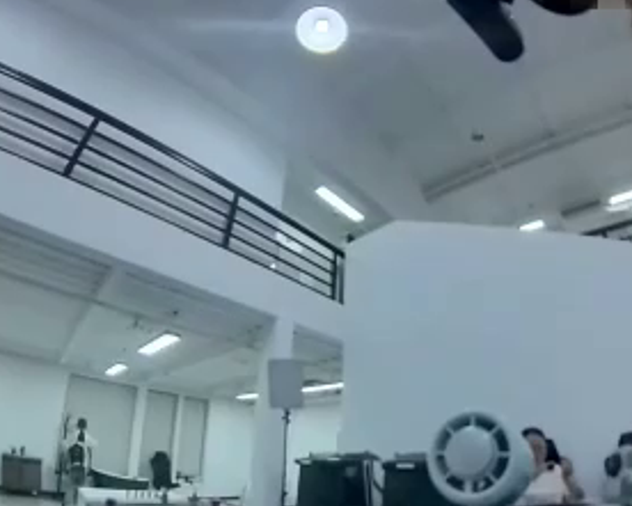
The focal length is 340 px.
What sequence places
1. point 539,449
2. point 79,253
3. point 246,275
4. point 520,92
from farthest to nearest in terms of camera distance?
point 520,92
point 246,275
point 79,253
point 539,449

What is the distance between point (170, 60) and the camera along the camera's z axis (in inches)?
130.77

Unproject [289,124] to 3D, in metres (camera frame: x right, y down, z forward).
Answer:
(-0.315, -1.518, 4.145)

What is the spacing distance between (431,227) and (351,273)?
3.148 ft

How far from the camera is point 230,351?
12.941ft

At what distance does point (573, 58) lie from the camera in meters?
3.432

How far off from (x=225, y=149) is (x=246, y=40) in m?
1.202

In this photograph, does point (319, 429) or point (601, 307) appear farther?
point (319, 429)

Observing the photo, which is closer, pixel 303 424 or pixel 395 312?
pixel 395 312

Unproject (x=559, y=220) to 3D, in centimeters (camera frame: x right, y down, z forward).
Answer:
(418.2, -75.3, 531.9)

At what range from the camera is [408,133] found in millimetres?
4850

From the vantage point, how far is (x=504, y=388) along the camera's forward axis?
2113mm

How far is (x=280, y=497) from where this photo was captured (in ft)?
7.062

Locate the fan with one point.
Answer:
[479,456]

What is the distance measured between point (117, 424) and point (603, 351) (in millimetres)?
6150

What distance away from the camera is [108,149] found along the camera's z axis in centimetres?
262.1

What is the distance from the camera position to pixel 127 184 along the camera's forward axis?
2588mm

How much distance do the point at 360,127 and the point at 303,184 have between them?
112.1 cm
